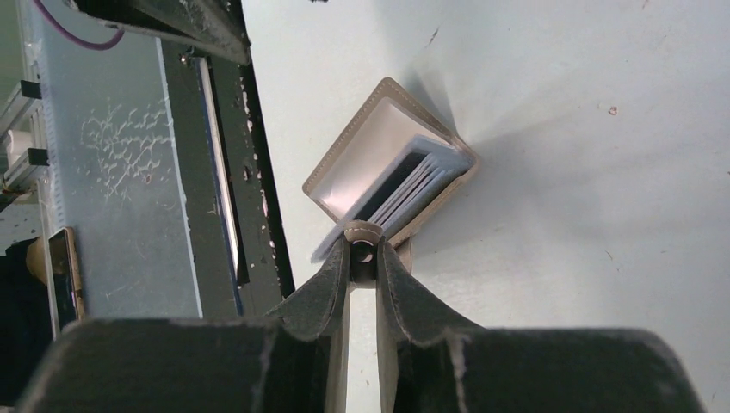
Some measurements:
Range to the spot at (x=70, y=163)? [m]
0.574 m
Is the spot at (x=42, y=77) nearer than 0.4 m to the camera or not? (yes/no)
No
